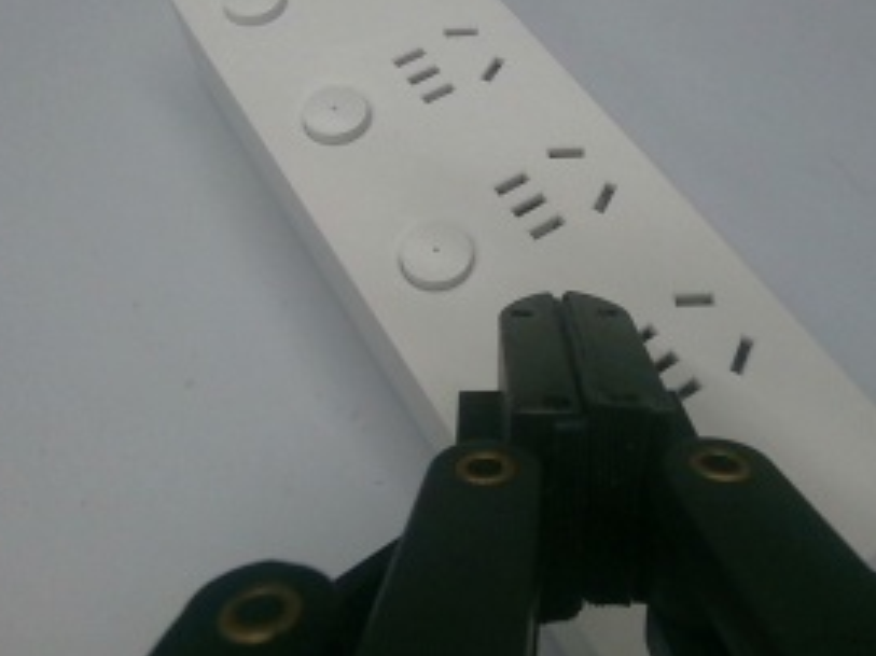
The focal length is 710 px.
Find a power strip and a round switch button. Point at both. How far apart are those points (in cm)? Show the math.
Power strip: pixel (473, 195), depth: about 14.4 cm
Round switch button: pixel (438, 253), depth: about 13.6 cm
Difference across the image: about 1.4 cm
Depth difference = 14.4 - 13.6 = 0.8 cm
Straight-line distance = sqrt(difference across the image^2 + depth difference^2) = sqrt(1.4^2 + 0.8^2) = 1.6 cm
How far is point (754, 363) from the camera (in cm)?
12.9
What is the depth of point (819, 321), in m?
0.17
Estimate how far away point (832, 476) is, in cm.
12.0
